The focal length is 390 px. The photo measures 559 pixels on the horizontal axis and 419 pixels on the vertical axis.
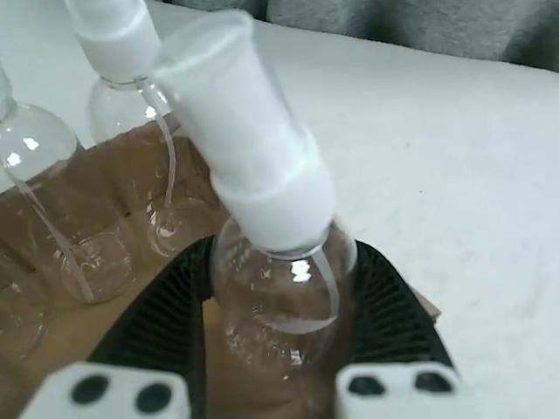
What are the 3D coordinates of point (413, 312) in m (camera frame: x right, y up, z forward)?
(0.032, -0.026, 0.100)

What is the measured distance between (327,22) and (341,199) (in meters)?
0.201

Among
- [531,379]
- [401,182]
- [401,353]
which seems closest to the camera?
[401,353]

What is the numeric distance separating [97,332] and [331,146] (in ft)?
0.621

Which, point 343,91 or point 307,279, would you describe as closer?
point 307,279

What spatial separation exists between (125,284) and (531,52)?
0.360 meters

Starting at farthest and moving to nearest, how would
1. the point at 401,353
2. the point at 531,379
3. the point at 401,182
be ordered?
the point at 401,182 → the point at 531,379 → the point at 401,353

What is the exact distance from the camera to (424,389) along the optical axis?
75 mm

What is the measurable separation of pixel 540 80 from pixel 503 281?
22.8 centimetres

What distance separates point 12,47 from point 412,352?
16.39 inches

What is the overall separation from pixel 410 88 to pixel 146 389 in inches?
12.78

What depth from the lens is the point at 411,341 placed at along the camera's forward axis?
90 millimetres

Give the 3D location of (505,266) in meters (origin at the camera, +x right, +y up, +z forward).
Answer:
(0.125, -0.033, 0.228)

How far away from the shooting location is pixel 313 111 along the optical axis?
313mm

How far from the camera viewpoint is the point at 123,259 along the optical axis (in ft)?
0.658

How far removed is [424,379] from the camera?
0.254 feet

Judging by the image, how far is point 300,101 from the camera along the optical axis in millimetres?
321

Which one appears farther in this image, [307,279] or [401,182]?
[401,182]

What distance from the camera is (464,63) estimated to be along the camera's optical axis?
36.1 cm

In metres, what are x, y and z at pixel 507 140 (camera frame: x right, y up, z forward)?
(0.167, 0.053, 0.300)

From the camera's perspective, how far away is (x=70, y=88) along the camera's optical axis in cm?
31.6

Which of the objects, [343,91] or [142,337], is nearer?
[142,337]

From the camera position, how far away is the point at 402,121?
1.013ft
